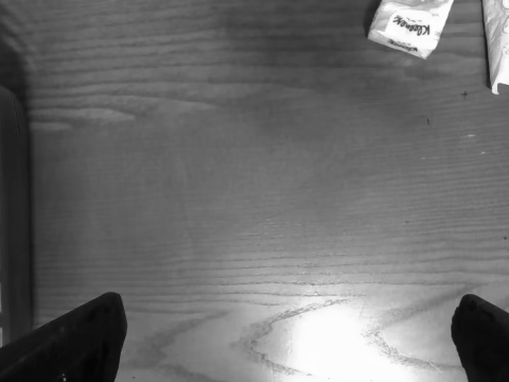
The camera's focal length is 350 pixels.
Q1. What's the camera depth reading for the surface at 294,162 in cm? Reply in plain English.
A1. Close to 30 cm.

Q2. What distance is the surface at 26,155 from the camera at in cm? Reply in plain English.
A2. It's 34 cm away.

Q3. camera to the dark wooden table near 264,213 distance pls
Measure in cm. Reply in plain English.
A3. It's about 31 cm away.

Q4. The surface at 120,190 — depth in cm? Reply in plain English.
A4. Around 33 cm.

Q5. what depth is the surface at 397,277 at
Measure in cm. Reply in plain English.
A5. 29 cm or so.

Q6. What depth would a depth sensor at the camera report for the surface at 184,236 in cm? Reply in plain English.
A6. I'd say 32 cm.

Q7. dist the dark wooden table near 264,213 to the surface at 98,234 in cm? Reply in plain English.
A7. That's roughly 16 cm.

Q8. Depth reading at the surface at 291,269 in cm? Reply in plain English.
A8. The surface at 291,269 sits about 31 cm away.

